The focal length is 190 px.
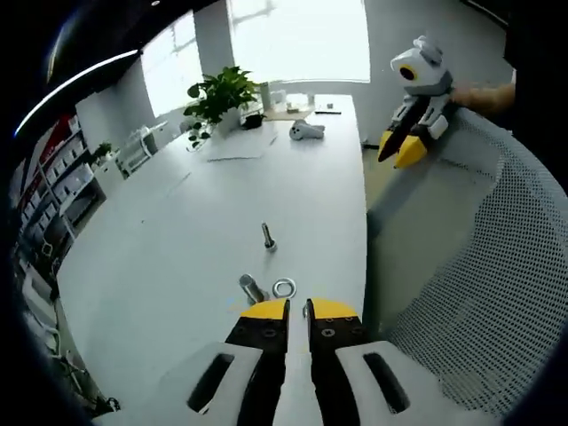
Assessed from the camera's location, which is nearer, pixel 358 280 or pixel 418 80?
pixel 418 80

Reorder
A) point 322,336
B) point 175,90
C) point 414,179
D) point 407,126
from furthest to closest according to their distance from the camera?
1. point 175,90
2. point 414,179
3. point 407,126
4. point 322,336

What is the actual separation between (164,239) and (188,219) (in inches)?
2.99

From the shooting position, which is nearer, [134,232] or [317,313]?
[317,313]

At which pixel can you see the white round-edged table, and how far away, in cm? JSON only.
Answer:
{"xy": [177, 222], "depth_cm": 39.1}

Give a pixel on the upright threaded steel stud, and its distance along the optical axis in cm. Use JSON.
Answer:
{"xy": [267, 236], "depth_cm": 30.1}

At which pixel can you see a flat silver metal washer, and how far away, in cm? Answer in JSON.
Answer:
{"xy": [284, 287], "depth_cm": 26.3}

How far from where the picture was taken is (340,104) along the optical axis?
1.157 m

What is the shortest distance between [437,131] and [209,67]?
280.6 centimetres

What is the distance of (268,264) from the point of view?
0.294 metres

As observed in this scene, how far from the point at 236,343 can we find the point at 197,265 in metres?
0.282

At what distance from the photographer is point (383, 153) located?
22.9 centimetres

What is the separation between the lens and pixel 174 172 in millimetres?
608

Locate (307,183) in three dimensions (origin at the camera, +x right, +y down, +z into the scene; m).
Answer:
(0.031, -0.084, 0.455)

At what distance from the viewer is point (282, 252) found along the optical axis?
1.019ft

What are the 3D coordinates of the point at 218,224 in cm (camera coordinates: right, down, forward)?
(-15.9, 1.5, 37.2)

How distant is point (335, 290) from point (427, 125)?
0.253m

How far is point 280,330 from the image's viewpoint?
0.074 metres

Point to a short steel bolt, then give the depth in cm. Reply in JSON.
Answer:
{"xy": [252, 288], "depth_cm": 21.0}

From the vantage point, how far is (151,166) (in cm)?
73.2

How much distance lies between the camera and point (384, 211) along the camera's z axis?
1.023 ft
